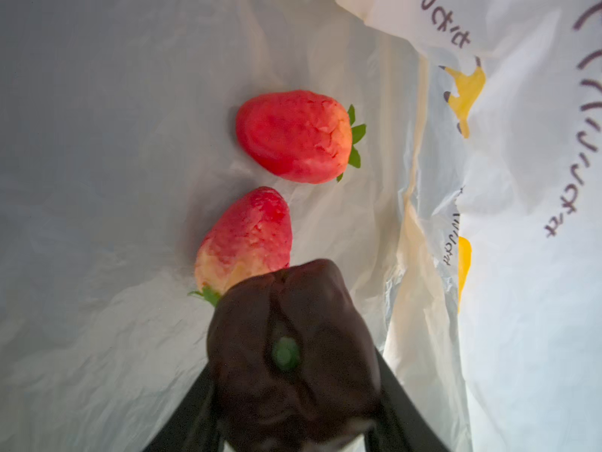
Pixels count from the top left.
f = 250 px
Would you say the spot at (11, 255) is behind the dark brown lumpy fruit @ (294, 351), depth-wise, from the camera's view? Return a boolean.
true
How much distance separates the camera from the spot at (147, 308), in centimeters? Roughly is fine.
14 centimeters
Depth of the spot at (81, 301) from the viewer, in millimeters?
117 millimeters
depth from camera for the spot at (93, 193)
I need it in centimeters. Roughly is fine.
11 centimeters
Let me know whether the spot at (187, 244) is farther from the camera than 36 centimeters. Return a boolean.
false
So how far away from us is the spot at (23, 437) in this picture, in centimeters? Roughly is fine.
11 centimeters
